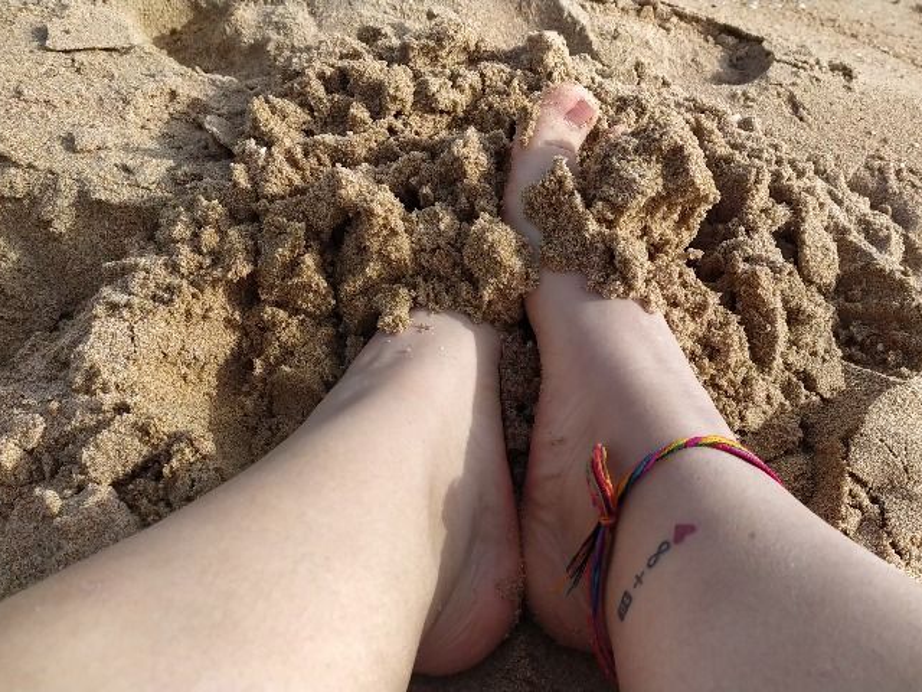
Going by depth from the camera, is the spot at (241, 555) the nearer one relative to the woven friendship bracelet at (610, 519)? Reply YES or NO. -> YES
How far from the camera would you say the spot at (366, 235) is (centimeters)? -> Its depth is about 43.0 cm.
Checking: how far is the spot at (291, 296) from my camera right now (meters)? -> It's roughly 0.430 m from the lens.
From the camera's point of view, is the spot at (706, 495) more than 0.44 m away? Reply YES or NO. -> NO
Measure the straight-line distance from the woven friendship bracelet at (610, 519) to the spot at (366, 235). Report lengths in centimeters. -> Roughly 15.6 cm in a straight line.
